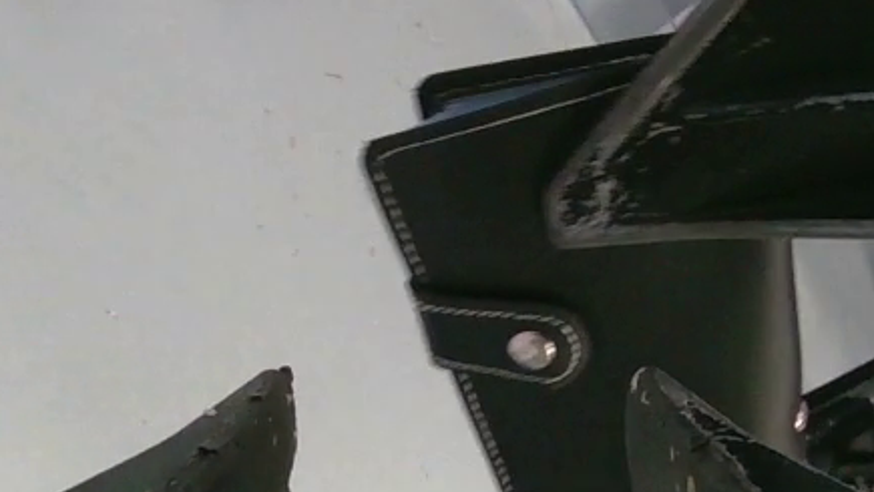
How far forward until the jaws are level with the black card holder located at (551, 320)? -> Estimated 3.2 cm.
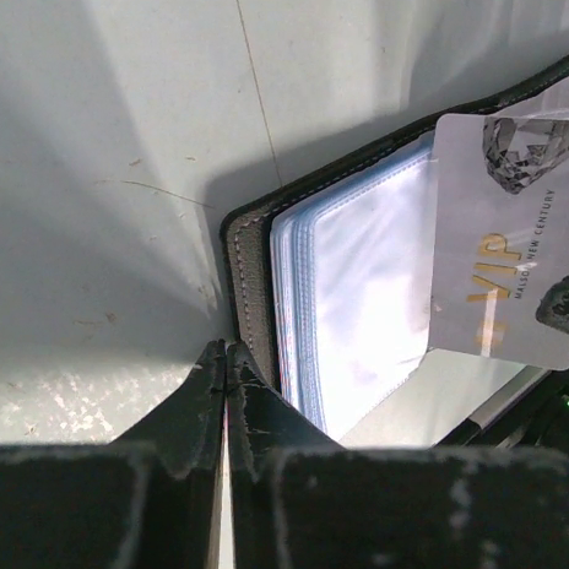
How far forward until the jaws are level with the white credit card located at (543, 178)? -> Estimated 3.5 cm.
